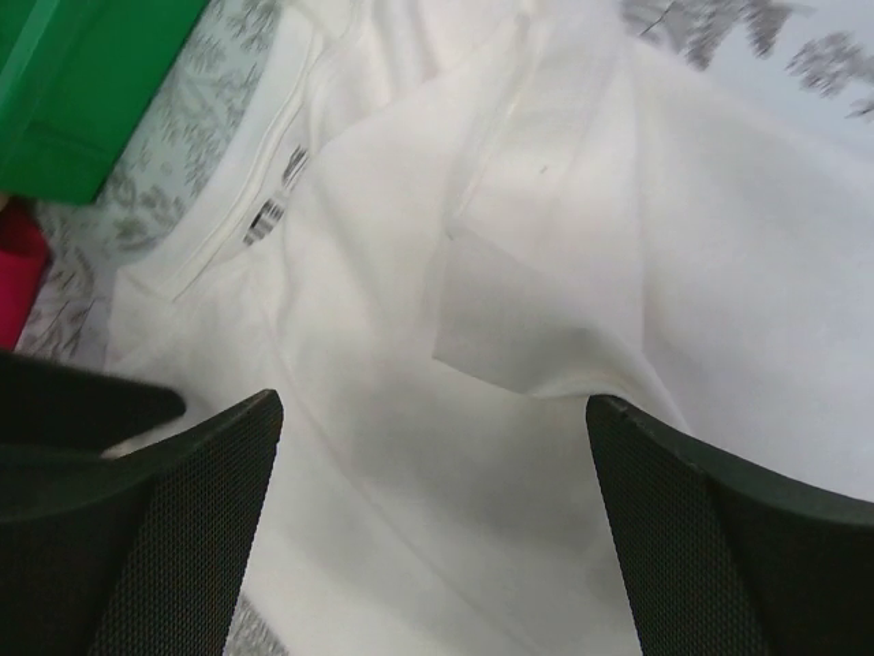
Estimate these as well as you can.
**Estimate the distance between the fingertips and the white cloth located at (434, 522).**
The white cloth located at (434, 522) is 6.9 cm away.

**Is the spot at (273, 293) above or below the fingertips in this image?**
In the image, the spot at (273, 293) is above the fingertips.

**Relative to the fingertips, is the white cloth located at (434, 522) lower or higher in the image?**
In the image, the white cloth located at (434, 522) appears lower than the fingertips.

